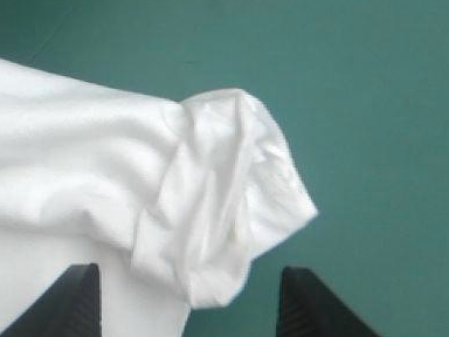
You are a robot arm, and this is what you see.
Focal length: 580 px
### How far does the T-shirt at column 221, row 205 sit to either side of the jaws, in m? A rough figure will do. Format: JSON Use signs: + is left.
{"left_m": -0.01}

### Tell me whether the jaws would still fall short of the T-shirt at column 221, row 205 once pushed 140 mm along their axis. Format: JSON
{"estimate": false}

